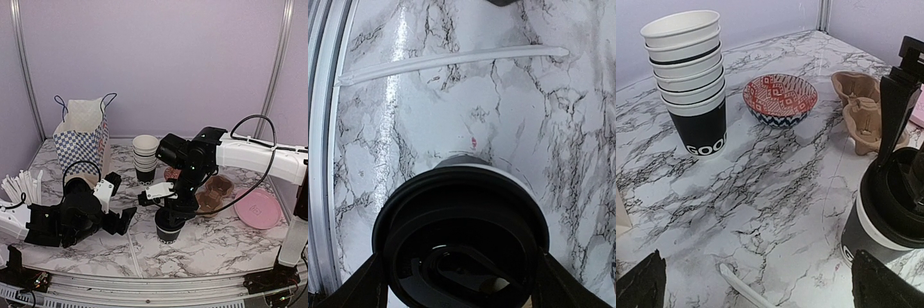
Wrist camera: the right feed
Could you tell me how far to the left or right the cup @ (870, 232) is from the fingers?
Right: 88 millimeters
Distance the end effector must still advance to draw even with the cup @ (870, 232)?
55 millimeters
